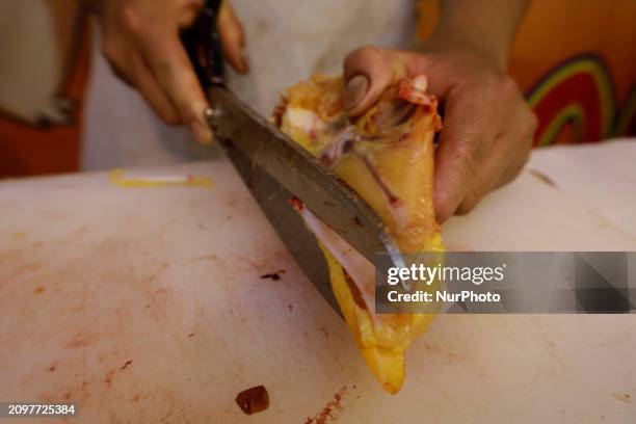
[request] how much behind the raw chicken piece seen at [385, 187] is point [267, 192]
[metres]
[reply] 0.062 metres.
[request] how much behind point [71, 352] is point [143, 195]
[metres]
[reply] 0.138 metres.
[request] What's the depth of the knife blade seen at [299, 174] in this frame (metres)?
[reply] 0.378 metres.
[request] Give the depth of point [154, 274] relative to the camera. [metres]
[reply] 0.427 metres.
